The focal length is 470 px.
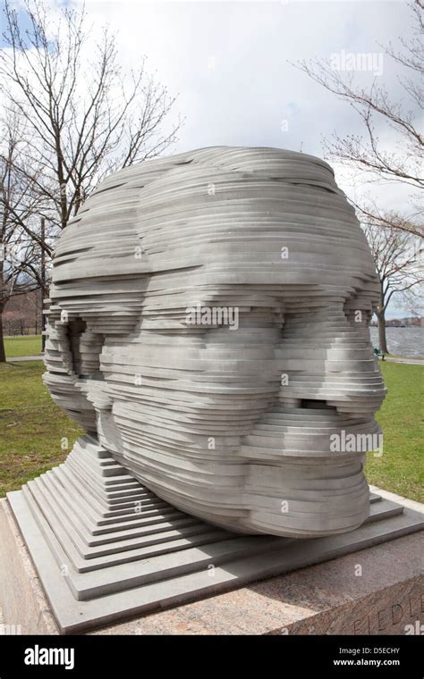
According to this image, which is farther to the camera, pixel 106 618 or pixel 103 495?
pixel 103 495

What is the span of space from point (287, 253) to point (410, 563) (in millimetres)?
3449

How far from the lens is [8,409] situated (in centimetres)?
1455

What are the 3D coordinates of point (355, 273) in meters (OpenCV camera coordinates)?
(1.33, -0.61, 4.33)

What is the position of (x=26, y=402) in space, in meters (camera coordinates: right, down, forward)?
(-6.22, 2.11, 15.61)

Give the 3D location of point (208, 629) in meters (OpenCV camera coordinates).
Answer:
(-0.03, 2.33, 3.73)

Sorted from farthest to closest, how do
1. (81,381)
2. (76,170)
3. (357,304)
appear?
(76,170), (81,381), (357,304)

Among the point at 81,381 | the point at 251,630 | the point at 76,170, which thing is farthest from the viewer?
the point at 76,170

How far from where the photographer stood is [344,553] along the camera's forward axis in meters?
4.95

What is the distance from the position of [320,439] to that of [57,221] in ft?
43.6

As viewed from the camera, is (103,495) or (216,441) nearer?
(216,441)

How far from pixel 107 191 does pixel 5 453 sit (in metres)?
7.15

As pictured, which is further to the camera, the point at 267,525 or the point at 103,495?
the point at 103,495

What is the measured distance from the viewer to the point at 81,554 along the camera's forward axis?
438 cm

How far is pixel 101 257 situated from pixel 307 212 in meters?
2.13

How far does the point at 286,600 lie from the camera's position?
4102 millimetres

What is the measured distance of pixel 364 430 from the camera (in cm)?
419

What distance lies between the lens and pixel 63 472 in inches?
240

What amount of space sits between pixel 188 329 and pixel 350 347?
1433mm

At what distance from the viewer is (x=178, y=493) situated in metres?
4.48

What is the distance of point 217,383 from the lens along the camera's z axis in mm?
3990

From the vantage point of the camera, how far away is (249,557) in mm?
4613

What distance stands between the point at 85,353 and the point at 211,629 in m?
3.25
